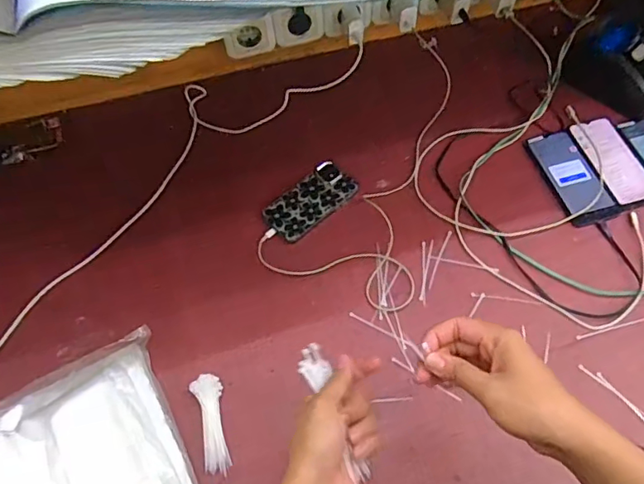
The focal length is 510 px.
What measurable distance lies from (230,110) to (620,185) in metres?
0.62

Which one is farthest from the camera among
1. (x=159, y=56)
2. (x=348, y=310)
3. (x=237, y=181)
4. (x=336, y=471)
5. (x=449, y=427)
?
(x=237, y=181)

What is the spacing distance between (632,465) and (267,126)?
636 mm

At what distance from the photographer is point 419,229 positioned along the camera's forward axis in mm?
752

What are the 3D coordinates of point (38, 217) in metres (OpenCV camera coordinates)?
(-0.439, -0.038, 0.796)

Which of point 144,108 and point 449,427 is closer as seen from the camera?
point 449,427

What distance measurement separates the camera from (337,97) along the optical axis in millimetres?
812

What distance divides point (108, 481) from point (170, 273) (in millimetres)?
272

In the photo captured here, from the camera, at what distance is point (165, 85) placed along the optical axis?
891 millimetres

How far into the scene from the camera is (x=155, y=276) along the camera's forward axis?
2.358ft

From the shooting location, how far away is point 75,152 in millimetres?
849

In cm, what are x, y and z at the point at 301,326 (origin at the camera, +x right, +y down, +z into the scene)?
(-2.7, 11.2, 68.4)

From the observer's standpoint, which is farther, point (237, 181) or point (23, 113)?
point (23, 113)

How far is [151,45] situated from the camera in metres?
0.33

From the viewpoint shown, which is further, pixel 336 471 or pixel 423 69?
pixel 423 69

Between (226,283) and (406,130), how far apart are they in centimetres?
36.8

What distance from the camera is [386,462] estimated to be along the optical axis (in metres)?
0.59

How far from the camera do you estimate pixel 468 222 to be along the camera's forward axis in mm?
756

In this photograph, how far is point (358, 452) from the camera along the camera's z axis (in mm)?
429

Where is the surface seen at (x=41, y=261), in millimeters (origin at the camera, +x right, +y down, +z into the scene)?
(-420, 29, 772)

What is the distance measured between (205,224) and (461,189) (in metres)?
0.38

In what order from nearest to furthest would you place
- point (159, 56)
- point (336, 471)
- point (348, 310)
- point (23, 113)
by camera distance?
point (159, 56)
point (336, 471)
point (348, 310)
point (23, 113)

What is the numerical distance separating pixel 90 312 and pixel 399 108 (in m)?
0.55
